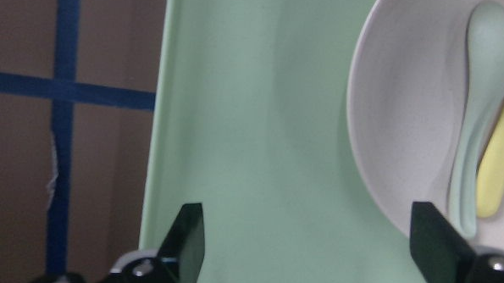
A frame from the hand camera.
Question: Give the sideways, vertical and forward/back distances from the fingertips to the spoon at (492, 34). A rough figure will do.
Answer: 4 in to the right, 3 in up, 3 in forward

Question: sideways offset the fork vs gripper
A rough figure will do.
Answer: 5 in to the right

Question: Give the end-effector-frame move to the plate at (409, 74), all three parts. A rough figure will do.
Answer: 2 in to the right, 2 in up, 3 in forward

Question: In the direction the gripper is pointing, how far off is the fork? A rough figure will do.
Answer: Approx. 3 in

